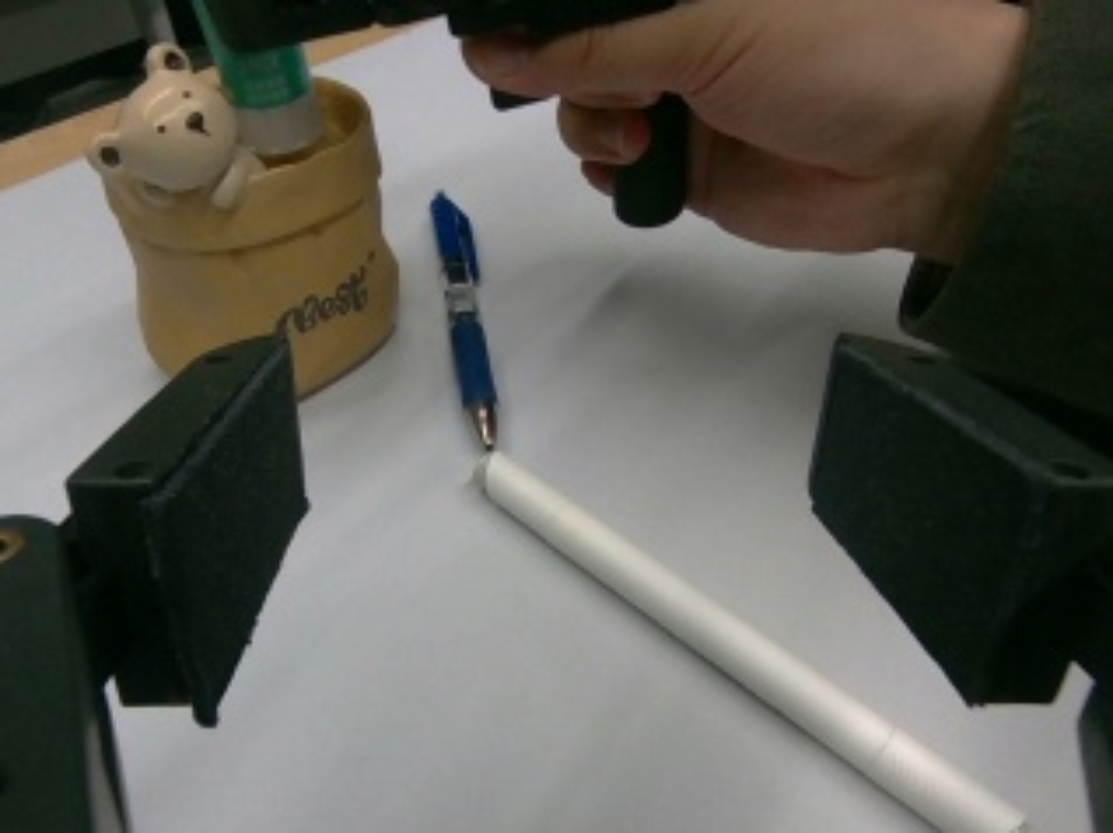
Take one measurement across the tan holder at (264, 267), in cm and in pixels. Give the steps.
Actual size ≈ 7.4 cm
Edges: (136, 281), (380, 218)
Apparent size = √((380 − 136)² + (281 − 218)²) = 252 px
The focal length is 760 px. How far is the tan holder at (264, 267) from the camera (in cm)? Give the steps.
Depth = focal length × actual size ÷ apparent size = 760 × 7.4 ÷ 252 = 22.3 cm
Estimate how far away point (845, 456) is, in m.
0.102
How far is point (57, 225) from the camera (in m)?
0.328
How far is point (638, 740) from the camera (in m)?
0.171
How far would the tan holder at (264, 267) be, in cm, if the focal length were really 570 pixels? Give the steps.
Depth = focal length × actual size ÷ apparent size = 570 × 7.4 ÷ 252 = 16.7 cm
